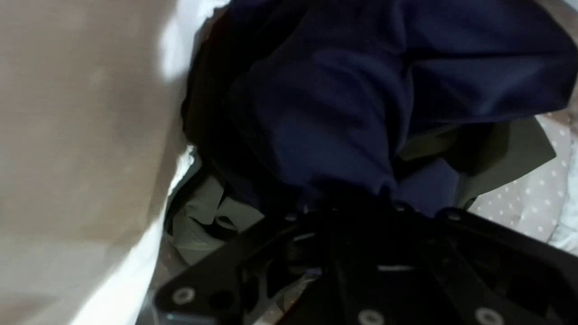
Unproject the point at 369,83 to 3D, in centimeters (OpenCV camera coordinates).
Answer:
(3.5, -3.5, 14.7)

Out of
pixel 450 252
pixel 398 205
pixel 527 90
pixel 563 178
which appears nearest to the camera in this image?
pixel 450 252

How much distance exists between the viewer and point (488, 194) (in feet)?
1.073

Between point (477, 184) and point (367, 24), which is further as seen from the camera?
point (477, 184)

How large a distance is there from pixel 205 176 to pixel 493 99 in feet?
0.684

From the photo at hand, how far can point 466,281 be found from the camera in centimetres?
8.1

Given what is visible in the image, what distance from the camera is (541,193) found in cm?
26.0

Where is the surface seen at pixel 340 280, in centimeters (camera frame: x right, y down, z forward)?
(1.2, 2.9, 8.1)

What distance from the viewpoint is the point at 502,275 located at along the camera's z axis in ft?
0.348

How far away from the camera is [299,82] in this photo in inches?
5.67

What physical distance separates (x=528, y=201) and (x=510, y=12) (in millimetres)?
192

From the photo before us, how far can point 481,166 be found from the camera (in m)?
0.281

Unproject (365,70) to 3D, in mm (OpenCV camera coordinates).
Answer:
(33, -41, 145)

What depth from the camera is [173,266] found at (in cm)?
33.1

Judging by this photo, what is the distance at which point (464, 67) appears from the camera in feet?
0.504

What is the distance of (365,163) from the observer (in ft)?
0.454

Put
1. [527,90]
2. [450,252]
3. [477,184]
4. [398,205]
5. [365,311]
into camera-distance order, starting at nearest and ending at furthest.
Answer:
1. [365,311]
2. [450,252]
3. [398,205]
4. [527,90]
5. [477,184]

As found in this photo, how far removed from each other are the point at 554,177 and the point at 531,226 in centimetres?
4.7

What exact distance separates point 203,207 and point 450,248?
0.224m

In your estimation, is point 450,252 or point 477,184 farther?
point 477,184

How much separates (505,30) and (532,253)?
0.329 feet

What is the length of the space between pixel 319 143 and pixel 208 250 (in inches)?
7.88

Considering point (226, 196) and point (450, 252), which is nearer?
point (450, 252)
